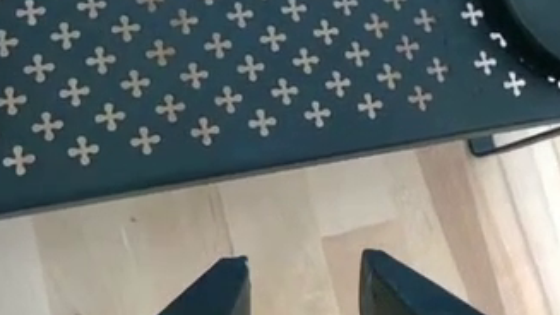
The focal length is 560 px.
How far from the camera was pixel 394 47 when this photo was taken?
167 millimetres

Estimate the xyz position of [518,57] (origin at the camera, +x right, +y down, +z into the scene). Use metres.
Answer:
(0.073, -0.031, 0.176)

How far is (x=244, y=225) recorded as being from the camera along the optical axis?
0.286m

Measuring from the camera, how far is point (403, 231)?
0.304 m

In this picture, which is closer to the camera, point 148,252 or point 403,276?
point 403,276

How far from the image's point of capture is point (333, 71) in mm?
162

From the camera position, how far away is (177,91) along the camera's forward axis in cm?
15.1

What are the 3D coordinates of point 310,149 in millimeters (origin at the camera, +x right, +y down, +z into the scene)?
(8, -2, 155)

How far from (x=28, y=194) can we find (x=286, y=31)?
83mm

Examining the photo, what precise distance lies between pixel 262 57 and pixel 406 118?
0.148 feet

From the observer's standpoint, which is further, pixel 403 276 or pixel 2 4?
pixel 2 4

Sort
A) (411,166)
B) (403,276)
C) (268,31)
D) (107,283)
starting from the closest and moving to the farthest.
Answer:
1. (403,276)
2. (268,31)
3. (107,283)
4. (411,166)

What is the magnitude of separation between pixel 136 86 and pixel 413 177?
20.0cm

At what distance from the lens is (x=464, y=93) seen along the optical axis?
0.169 meters

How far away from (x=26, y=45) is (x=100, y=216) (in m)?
0.141

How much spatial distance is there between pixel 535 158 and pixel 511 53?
178mm

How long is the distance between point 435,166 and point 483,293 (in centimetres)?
7.4

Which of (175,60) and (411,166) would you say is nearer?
(175,60)

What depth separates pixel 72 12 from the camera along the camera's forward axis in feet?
0.488

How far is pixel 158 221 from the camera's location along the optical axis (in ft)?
0.906

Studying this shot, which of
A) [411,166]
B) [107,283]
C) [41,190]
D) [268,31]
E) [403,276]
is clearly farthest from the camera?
[411,166]

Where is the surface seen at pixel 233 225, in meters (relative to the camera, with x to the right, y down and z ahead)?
(-0.024, 0.035, 0.284)

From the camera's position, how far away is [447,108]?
167 millimetres
